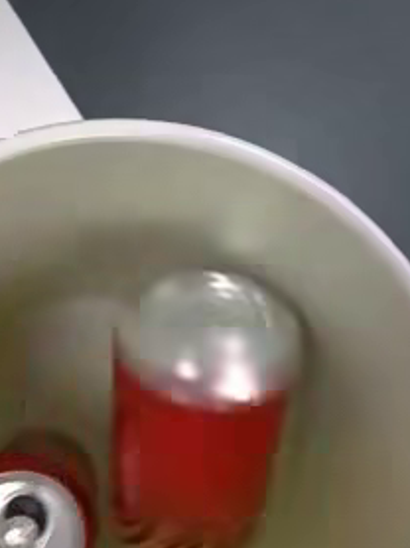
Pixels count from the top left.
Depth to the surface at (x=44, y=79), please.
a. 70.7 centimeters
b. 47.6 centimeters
b. 47.6 centimeters
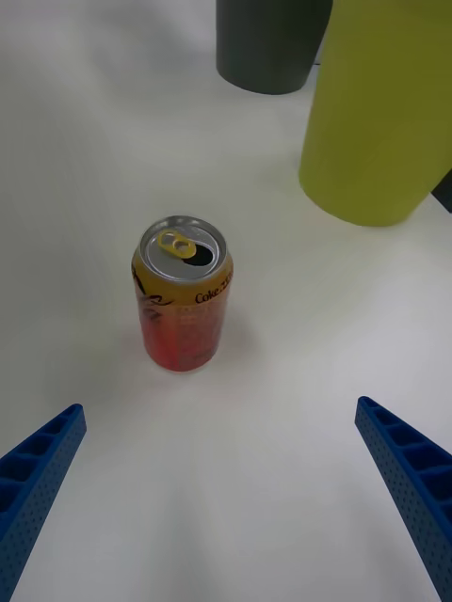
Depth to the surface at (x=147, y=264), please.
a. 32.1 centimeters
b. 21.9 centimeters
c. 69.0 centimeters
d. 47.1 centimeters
b. 21.9 centimeters
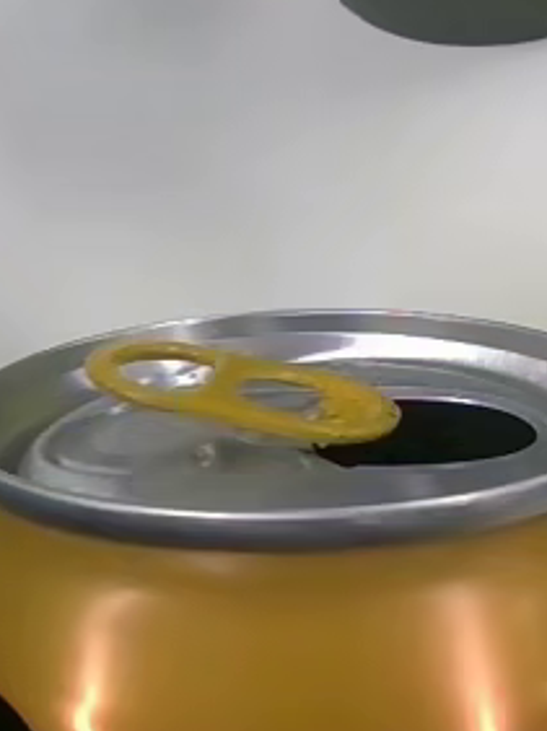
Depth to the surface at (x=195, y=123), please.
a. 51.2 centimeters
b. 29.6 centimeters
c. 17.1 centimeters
a. 51.2 centimeters
